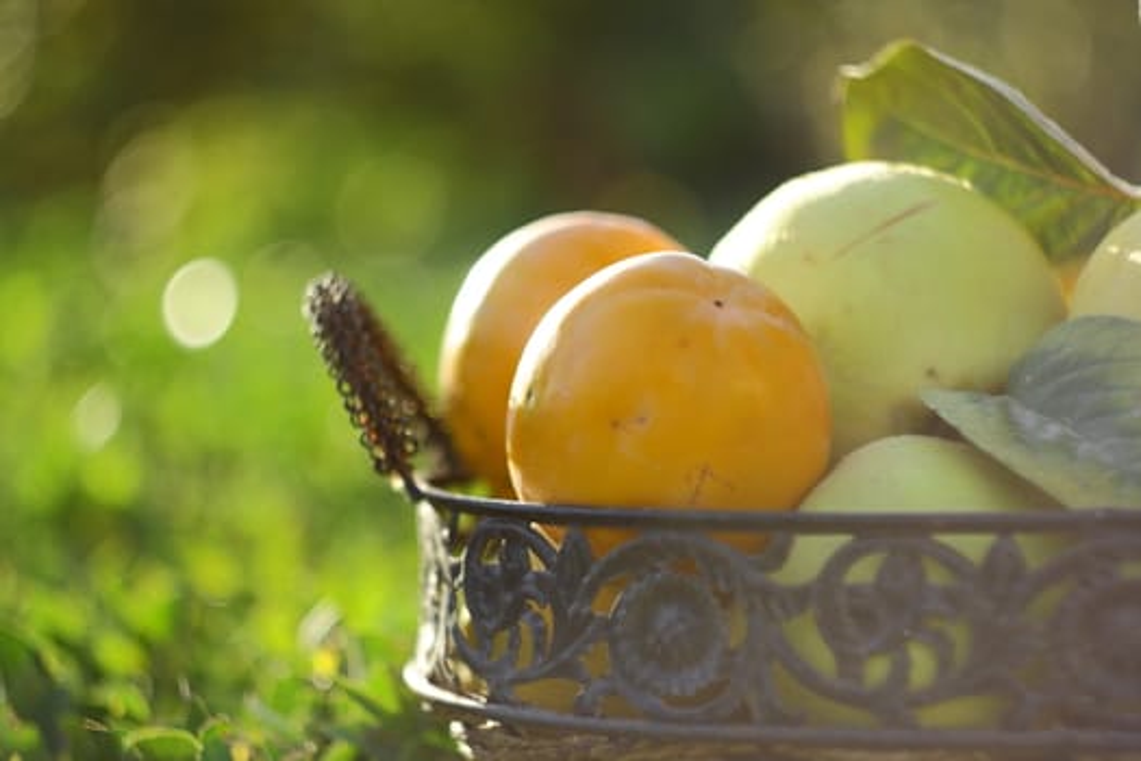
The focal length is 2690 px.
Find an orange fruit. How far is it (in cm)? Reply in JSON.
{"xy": [668, 394], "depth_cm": 57.7}
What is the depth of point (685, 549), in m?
0.55
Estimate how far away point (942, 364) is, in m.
0.62
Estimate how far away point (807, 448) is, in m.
0.59
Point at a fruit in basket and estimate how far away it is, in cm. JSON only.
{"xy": [898, 288], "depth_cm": 62.9}
